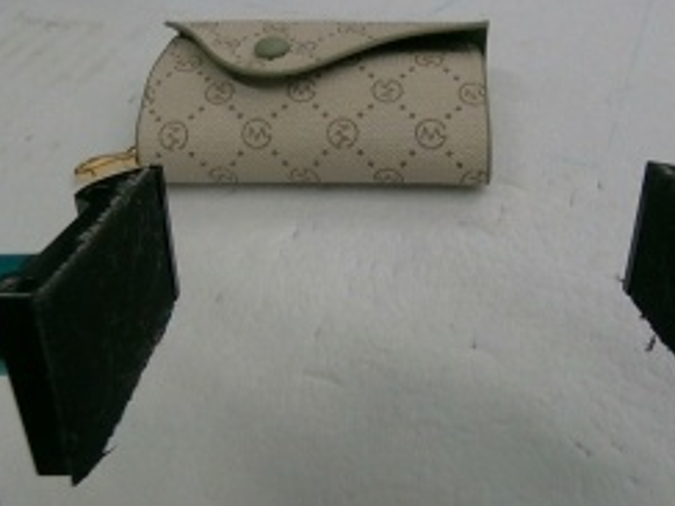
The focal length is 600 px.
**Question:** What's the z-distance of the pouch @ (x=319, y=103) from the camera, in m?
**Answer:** 0.167 m

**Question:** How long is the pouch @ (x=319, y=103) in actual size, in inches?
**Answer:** 3.9 in

